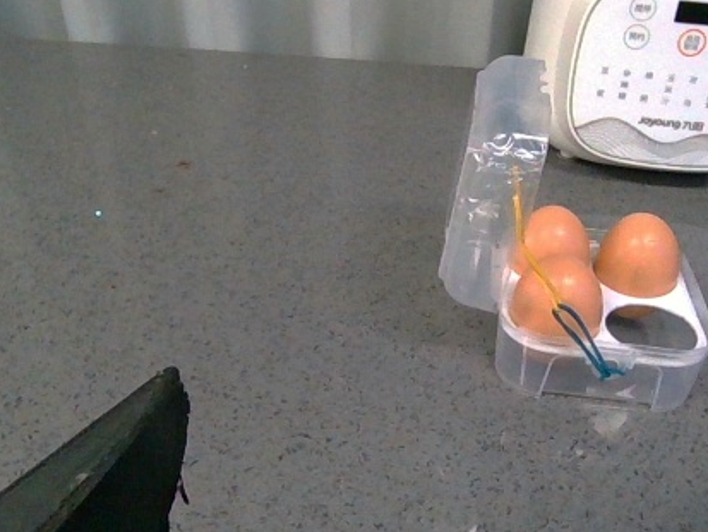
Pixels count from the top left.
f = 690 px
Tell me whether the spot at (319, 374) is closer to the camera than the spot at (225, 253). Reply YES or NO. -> YES
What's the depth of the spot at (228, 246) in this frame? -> ~432 mm
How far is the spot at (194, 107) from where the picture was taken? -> ~632 mm
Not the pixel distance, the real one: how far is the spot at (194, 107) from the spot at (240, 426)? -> ~400 mm
